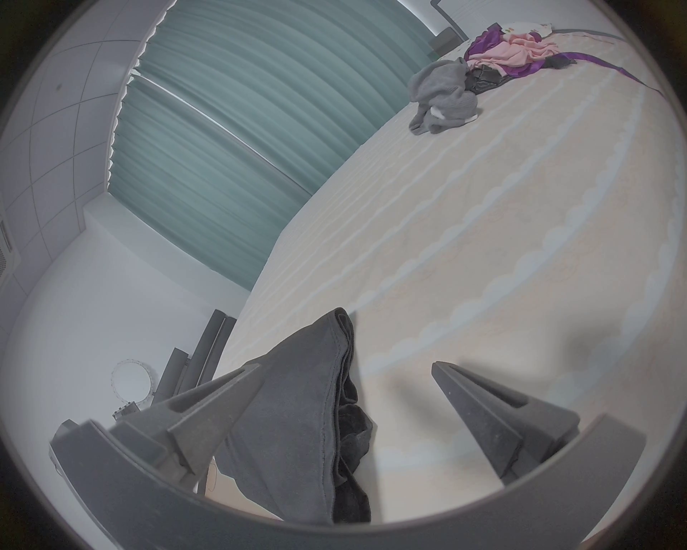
How far from the camera would you say pixel [305, 182] is? Answer in a sentence.

It's about 1.49 m away.

What is the depth value of pixel [207, 275]? Answer in a sentence.

It's 2.07 m away.

Compare pixel [232, 308] with pixel [441, 307]: which one is closer to the camera? Tell me briefly.

Looks like pixel [441, 307].

Estimate the camera's range to pixel [450, 131]. Answer in a sentence.

It's about 0.26 m away.

How far into the scene is pixel [295, 177], counting from the camera? Answer in a sentence.

It's about 1.46 m away.

distance camera pixel [282, 232]
Tell me briefly.

Depth: 1.43 m.

Length of the straight line joining pixel [441, 307] and pixel [207, 275]? Tell me briefly.

Roughly 2.66 m in a straight line.

